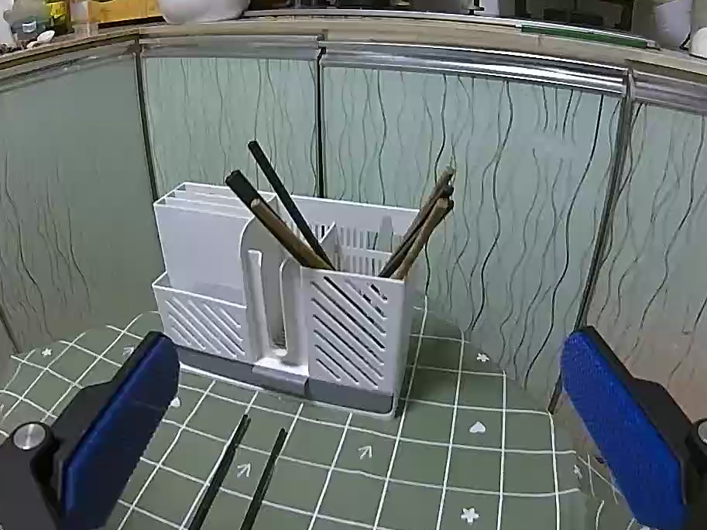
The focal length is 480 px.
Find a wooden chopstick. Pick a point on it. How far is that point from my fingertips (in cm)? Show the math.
Where the fingertips would meet: at (370, 338), depth ~ 12.9 cm
Wooden chopstick: at (236, 182), depth ~ 32.3 cm
Ahead = object depth - fingertip depth = 32.3 - 12.9 = 19.4 cm
Right of the fingertips ~ -9.1 cm
Down from the fingertips ~ -5.4 cm
Straight-line distance = sqrt(ahead**2 + right**2 + down**2) = sqrt(19.4**2 + (-9.1)**2 + (-5.4)**2) = 22.1 cm
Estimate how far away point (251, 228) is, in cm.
38.4
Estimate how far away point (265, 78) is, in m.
0.760
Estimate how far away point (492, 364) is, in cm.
48.4
